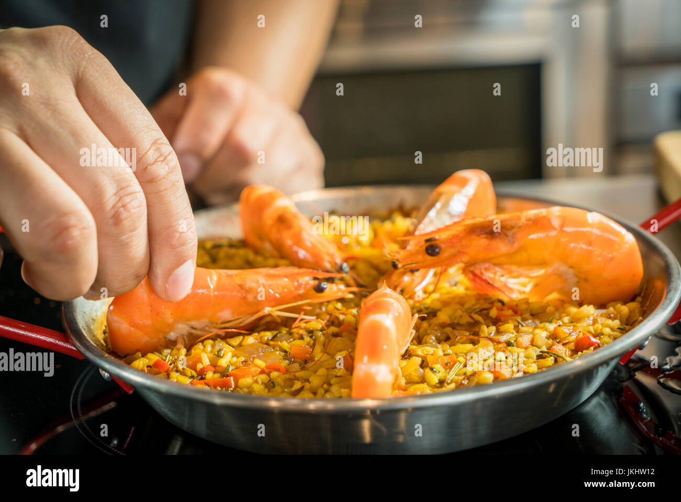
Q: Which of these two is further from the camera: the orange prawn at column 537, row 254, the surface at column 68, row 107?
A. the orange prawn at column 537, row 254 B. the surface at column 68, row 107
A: A
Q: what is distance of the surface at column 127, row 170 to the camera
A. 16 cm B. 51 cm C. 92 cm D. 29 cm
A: D
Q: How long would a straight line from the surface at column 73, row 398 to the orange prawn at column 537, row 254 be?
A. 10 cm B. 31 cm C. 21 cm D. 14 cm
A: C
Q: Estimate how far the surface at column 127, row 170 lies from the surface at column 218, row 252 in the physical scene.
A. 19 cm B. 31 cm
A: A
